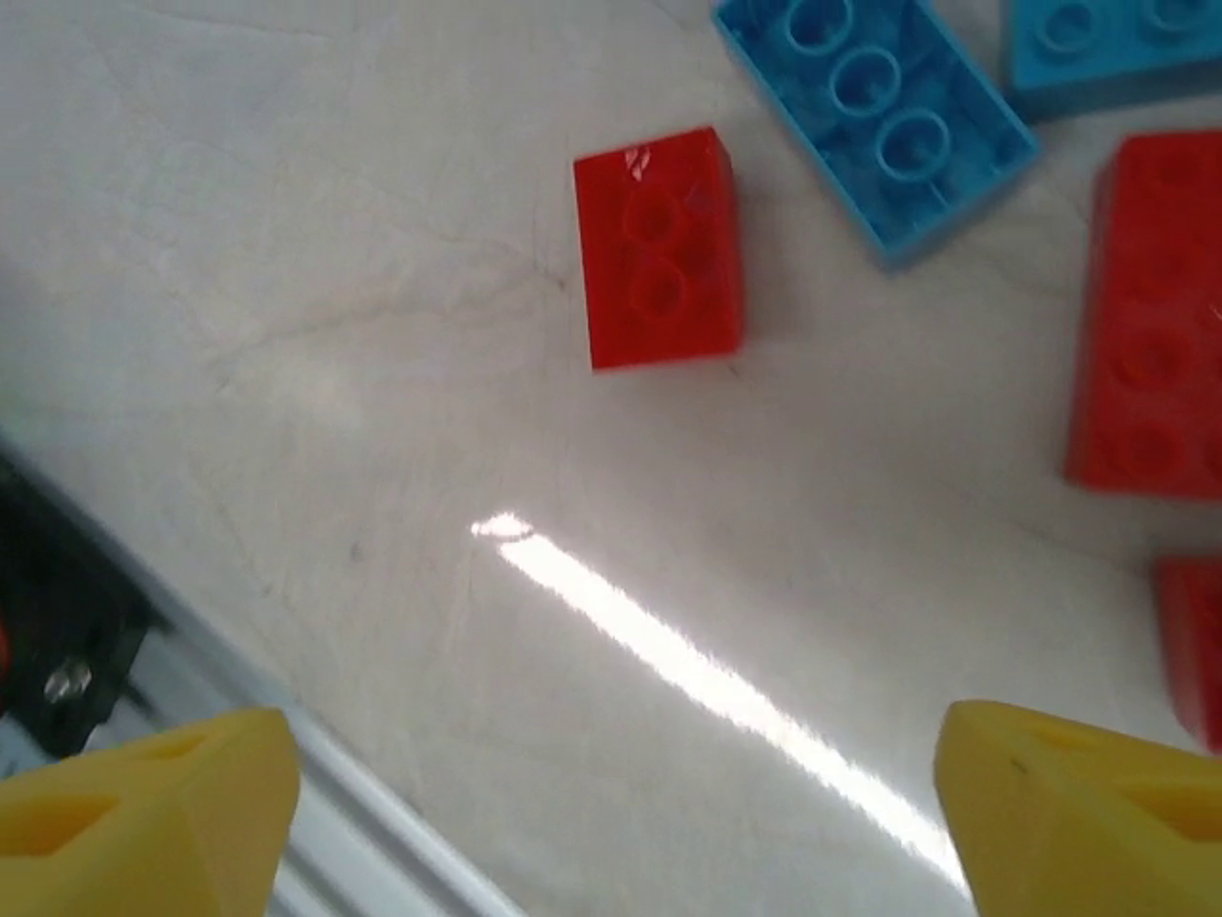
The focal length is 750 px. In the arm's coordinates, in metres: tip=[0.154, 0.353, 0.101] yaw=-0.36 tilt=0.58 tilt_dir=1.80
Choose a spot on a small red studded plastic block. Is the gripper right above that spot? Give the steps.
Small red studded plastic block: at (655, 201)
Going straight down, the gripper lands at: (745, 611)
Error right in the image: about -0.013 m
Error up in the image: about 0.091 m
Image right, in the arm's axes = (cos(yaw), sin(yaw)) = (cos(-0.36), sin(-0.36)) = (0.936, -0.352)
Image up, in the arm's axes = (-sin(yaw), cos(yaw)) = (0.352, 0.936)
Move = error right * image right + error up * image up = -0.013 * (0.936, -0.352) + 0.091 * (0.352, 0.936) = (0.020, 0.090) m
Target = tip + move = (0.154, 0.353) + (0.020, 0.090) = (0.174, 0.443) m
Length of the move = sqrt(0.020^2 + 0.090^2) = 0.092 m
Lined up (within 0.02 m)? 0.092 >= 0.02, so no
